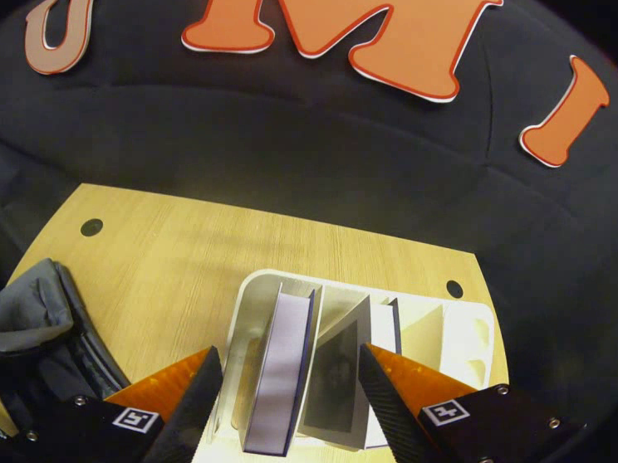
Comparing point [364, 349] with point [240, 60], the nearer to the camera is point [364, 349].
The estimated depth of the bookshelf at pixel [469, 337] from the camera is 288 mm.
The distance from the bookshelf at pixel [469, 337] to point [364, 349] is 245 mm.
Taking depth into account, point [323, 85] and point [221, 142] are 210 mm apart.
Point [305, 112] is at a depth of 358 mm.
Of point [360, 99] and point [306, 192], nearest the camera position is point [360, 99].
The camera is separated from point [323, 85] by 316 mm.
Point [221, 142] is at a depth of 424 mm.
